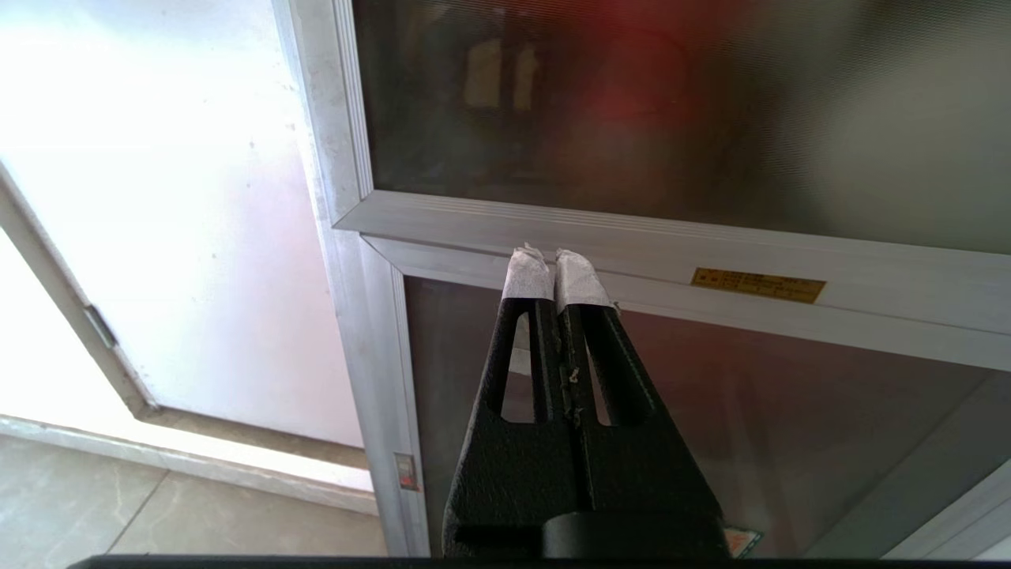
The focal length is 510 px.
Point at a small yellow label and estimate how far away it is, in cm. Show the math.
Location: (758, 285)
Endpoints: (692, 278), (820, 293)
Size in the image = √((820 − 692)² + (293 − 278)²) = 129 px
Real size ≈ 9.0 cm
Distance from the camera = focal length × real size / size in the image = 510 × 9.0 / 129 = 35.6 cm
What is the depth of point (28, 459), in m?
1.181
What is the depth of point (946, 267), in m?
0.328
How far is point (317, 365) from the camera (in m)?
0.896
